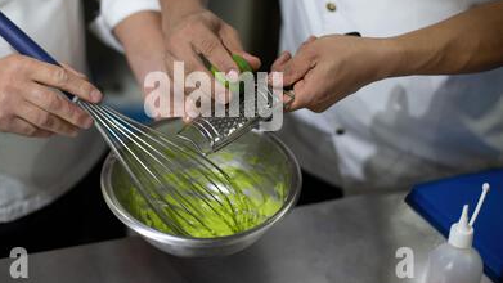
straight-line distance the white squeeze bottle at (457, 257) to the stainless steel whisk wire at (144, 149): 34.9cm.
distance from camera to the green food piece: 108.3cm.
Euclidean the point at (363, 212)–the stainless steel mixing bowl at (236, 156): 16.7cm.
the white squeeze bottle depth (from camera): 97.2cm.
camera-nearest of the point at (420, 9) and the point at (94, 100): The point at (94, 100).
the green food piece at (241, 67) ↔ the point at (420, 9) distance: 25.9cm.
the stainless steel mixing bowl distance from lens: 116.1cm.
